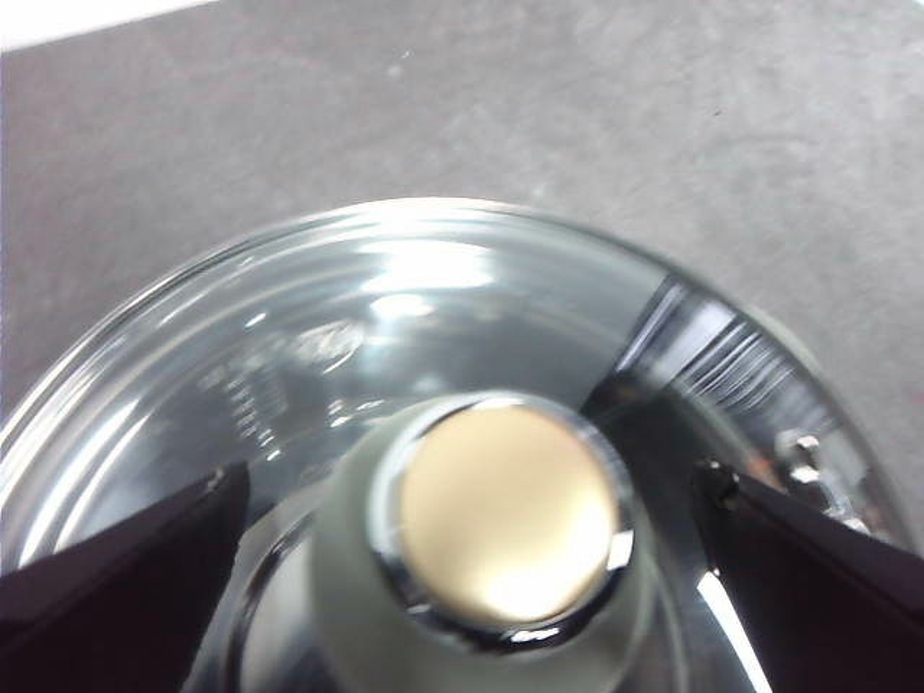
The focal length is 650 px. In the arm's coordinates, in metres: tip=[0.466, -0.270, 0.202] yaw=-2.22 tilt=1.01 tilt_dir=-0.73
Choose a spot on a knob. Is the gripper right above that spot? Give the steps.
Knob: pixel (498, 523)
Going straight down, the gripper lands at: (472, 479)
Gap right in the picture ~ 0.003 m
Gap up in the picture ~ -0.014 m
Picture right, in the arm's axes = (cos(yaw), sin(yaw)) = (cos(-2.22), sin(-2.22)) = (-0.605, -0.797)
Picture up, in the arm's axes = (-sin(yaw), cos(yaw)) = (0.797, -0.605)
Move = gap right * picture right + gap up * picture up = 0.003 * (-0.605, -0.797) + (-0.014) * (0.797, -0.605) = (-0.013, 0.006) m
Target = tip + move = (0.466, -0.270) + (-0.013, 0.006) = (0.453, -0.264) m
Length of the move = sqrt((-0.013)**2 + 0.006**2) = 0.014 m
Lined up (within 0.02 m)? 0.014 < 0.02, so yes
